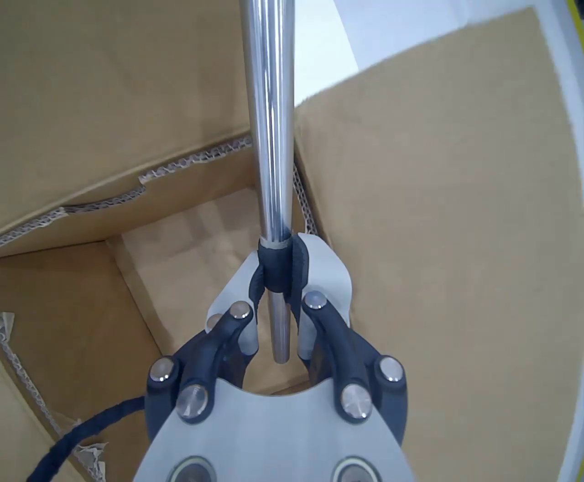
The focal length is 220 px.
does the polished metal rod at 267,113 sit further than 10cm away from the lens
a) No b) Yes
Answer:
a
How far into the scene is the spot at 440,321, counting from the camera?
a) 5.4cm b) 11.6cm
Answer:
b
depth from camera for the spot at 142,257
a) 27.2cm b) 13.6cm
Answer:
a
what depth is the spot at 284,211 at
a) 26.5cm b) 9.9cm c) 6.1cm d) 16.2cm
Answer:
b
